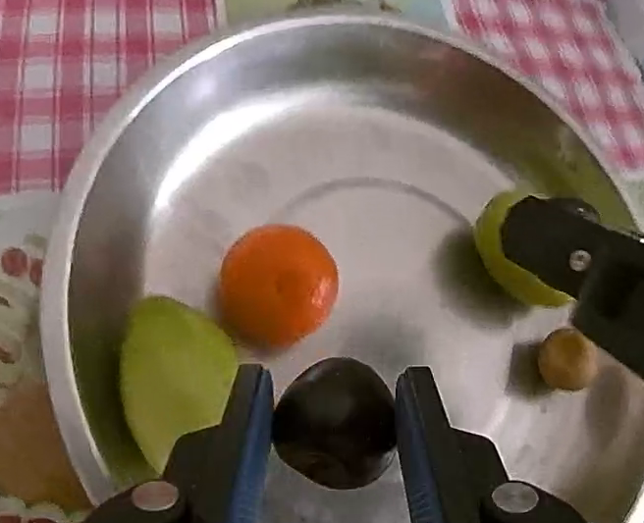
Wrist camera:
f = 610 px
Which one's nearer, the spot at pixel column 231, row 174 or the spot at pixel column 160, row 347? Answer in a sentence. It looks like the spot at pixel column 160, row 347 is nearer.
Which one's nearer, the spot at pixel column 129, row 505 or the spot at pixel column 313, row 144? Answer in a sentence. It looks like the spot at pixel column 129, row 505 is nearer.
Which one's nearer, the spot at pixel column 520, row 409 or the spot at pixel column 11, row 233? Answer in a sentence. It looks like the spot at pixel column 11, row 233 is nearer.
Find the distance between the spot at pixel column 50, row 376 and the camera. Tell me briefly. Depth: 14 cm.
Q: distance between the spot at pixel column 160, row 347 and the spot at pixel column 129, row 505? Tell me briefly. Just about 8 cm.
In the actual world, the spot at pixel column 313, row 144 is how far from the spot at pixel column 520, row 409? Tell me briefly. About 13 cm, straight-line.
